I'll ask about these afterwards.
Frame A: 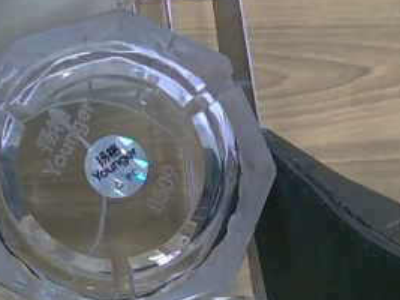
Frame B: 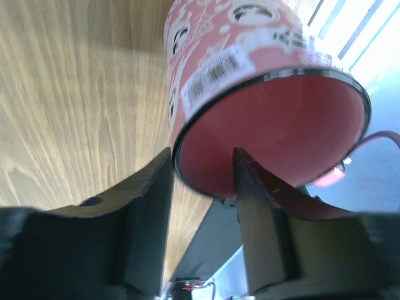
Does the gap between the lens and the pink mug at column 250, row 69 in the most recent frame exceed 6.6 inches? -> no
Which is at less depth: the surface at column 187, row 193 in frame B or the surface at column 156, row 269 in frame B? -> the surface at column 156, row 269 in frame B
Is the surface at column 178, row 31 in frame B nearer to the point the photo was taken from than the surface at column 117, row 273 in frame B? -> no
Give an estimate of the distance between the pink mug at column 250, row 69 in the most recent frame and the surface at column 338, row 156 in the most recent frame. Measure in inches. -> approx. 3.1 inches
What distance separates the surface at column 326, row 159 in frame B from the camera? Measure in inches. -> approx. 5.5 inches
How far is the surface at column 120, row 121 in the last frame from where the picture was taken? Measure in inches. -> approx. 8.6 inches
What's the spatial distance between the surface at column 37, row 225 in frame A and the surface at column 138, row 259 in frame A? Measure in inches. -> approx. 0.9 inches
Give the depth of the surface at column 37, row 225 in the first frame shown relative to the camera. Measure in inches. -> approx. 4.9 inches
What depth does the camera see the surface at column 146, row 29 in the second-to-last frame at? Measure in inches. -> approx. 5.0 inches
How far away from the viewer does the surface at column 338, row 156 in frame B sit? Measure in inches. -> approx. 5.3 inches
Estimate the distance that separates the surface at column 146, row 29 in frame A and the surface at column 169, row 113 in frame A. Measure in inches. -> approx. 0.7 inches
